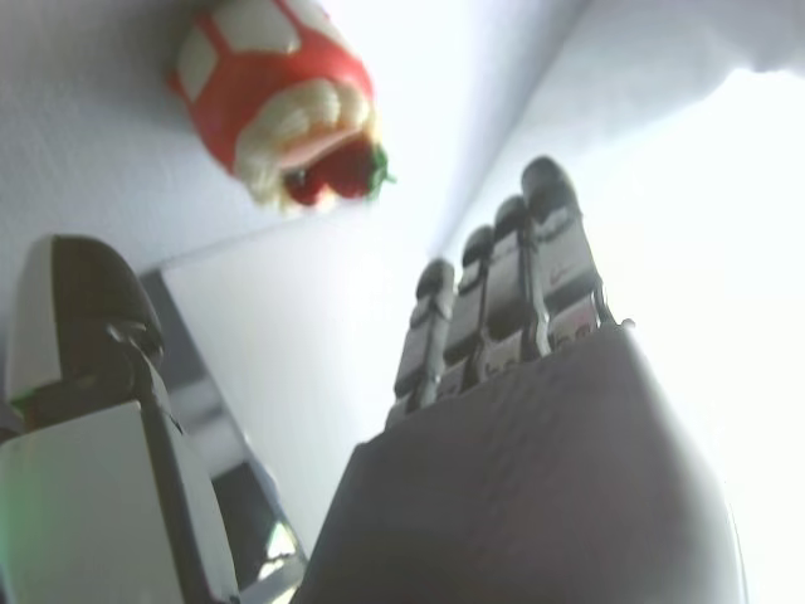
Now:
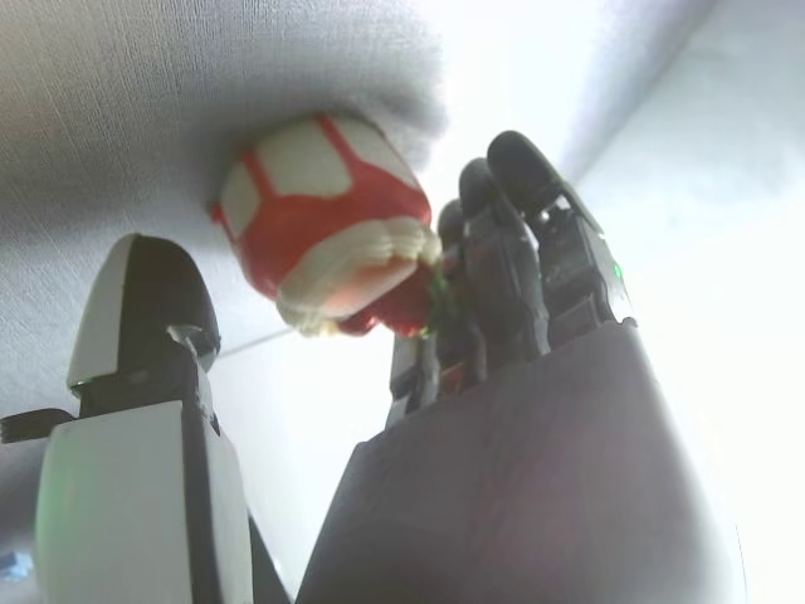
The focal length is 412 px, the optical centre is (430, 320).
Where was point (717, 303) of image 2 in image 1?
[655, 203]
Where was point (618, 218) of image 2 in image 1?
[568, 130]
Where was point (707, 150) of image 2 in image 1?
[643, 51]
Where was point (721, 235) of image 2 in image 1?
[657, 135]
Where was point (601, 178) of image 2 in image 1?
[552, 91]
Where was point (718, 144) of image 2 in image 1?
[653, 43]
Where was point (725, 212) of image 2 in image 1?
[660, 111]
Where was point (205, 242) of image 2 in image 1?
[159, 119]
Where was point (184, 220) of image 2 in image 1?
[136, 91]
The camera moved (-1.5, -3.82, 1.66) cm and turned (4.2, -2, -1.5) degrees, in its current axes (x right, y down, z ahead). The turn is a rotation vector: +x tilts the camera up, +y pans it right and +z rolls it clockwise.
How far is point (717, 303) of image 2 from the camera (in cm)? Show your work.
In image 1: (655, 203)
Lens distortion: small
Without the rotation = (655, 203) rotated by (-4.2, 2, 1.5) degrees = (672, 239)
Parallax in y = 239 − 303 = -64 px
Pixels from centre = 239 − 320 = -81 px
Depth = (focal length × move down − pixels from centre × move ahead) / parallax = (412 × (-3.82) − (-81) × 1.66) / (-64) = (-1573.84 − (-134.46)) / (-64) = -1439.38 / (-64) = 22.5 cm
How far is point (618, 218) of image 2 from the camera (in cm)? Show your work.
In image 1: (568, 130)
Lens distortion: small
Without the rotation = (568, 130) rotated by (-4.2, 2, 1.5) degrees = (584, 167)
Parallax in y = 167 − 218 = -51 px
Pixels from centre = 167 − 320 = -153 px
Depth = (focal length × move down − pixels from centre × move ahead) / parallax = (412 × (-3.82) − (-153) × 1.66) / (-51) = (-1573.84 − (-253.98)) / (-51) = -1319.86 / (-51) = 25.9 cm
